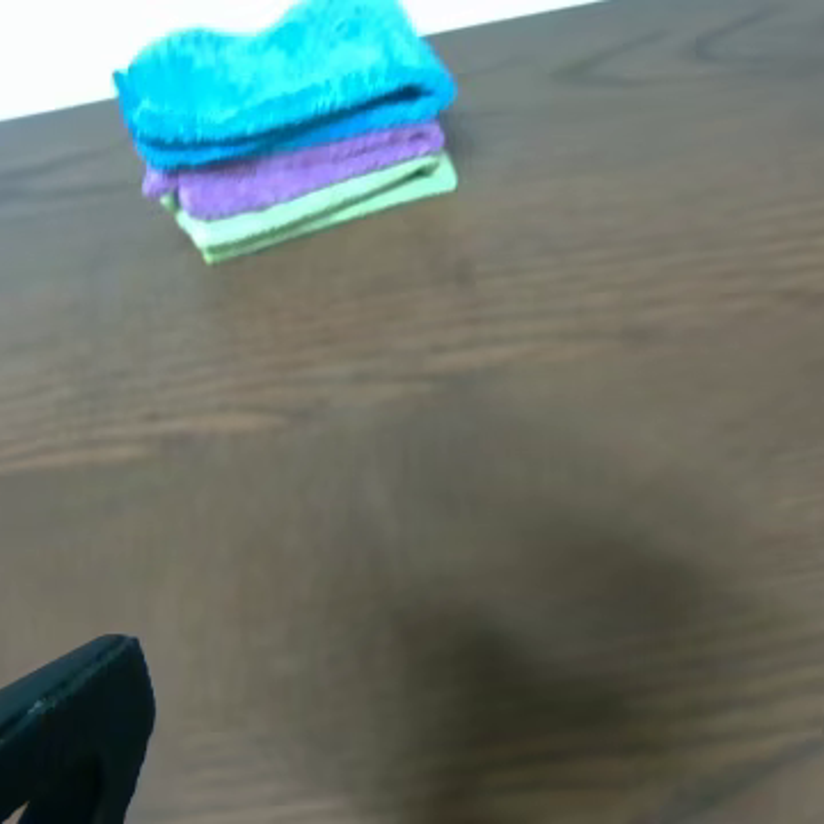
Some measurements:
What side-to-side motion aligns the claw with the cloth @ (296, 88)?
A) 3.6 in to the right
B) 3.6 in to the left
B
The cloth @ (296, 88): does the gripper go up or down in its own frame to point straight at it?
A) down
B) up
B
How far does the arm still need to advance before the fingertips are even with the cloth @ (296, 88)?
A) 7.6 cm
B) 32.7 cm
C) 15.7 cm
B
